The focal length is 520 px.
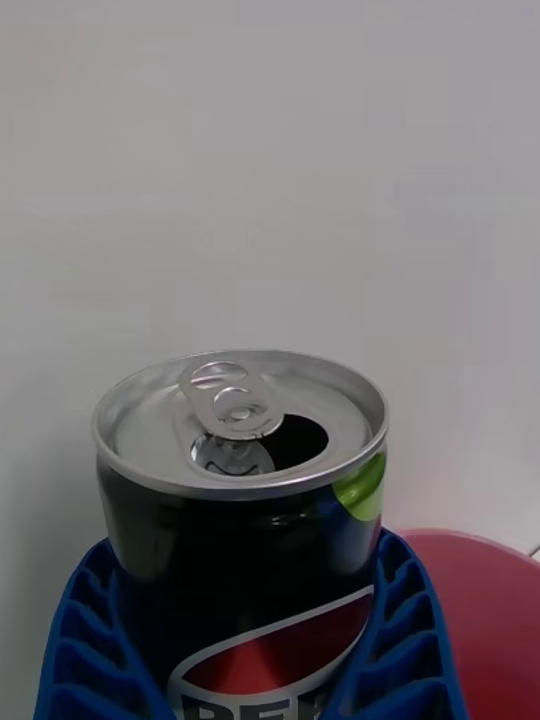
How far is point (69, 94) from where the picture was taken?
0.403ft

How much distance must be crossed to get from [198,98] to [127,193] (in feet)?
0.109

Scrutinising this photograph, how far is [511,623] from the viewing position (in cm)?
33.9

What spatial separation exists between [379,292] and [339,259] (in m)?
0.033

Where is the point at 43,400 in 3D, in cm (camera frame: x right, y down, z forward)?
(-6.5, 1.2, 14.7)

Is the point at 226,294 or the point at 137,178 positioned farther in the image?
the point at 226,294

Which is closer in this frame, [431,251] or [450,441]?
[431,251]

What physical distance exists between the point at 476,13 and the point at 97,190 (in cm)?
16.8

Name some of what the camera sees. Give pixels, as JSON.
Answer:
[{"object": "can", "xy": [246, 526]}]

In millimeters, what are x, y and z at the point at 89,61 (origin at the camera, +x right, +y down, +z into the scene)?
(-43, -71, 123)

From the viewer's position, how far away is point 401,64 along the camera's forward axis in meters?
0.188

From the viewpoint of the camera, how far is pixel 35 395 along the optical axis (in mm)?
145

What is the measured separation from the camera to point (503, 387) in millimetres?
361

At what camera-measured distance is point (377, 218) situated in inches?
8.25

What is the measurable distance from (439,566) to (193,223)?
0.294 m

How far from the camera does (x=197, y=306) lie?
6.65 inches

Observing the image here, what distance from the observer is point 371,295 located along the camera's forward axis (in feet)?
0.741
